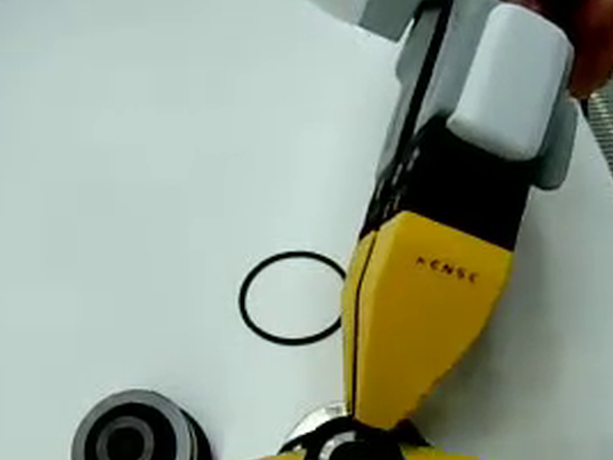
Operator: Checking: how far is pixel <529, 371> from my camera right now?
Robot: That's 15.1 cm.
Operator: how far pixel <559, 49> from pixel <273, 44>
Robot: That's roughly 28.7 cm.
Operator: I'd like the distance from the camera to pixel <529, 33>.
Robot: About 9.2 cm from the camera.
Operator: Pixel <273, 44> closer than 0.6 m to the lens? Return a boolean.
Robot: True
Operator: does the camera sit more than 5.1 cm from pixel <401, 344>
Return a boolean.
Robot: True
